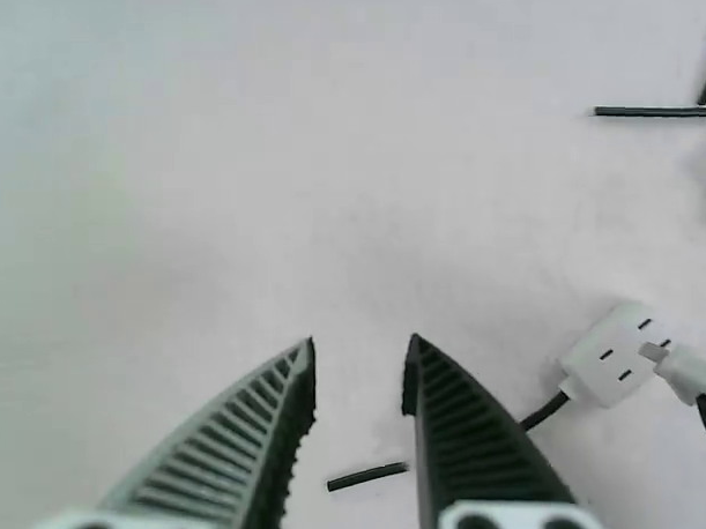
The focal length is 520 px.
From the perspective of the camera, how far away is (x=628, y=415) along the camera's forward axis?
0.818 feet

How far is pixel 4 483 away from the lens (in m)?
0.276

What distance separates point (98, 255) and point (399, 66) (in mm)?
181

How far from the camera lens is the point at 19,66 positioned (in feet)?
0.872

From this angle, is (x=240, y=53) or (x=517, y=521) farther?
(x=240, y=53)

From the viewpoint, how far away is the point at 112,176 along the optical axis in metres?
0.268

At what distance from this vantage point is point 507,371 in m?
0.252

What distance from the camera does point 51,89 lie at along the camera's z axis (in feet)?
0.867

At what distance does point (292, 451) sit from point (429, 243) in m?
0.164

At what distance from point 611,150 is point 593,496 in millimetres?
160

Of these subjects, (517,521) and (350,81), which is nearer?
(517,521)

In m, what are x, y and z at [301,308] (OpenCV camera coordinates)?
(-0.026, 0.022, 0.262)

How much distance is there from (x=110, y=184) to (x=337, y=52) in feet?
0.439

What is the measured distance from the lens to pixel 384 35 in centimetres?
25.0

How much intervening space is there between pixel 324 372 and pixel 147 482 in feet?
0.578

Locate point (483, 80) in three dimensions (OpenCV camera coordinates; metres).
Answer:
(0.061, -0.086, 0.247)

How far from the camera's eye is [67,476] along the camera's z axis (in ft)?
0.895

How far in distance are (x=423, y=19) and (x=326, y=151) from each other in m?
0.076

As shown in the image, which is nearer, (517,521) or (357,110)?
(517,521)

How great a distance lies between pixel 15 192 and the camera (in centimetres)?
27.4

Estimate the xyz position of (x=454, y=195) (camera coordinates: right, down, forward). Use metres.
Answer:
(0.048, -0.033, 0.252)
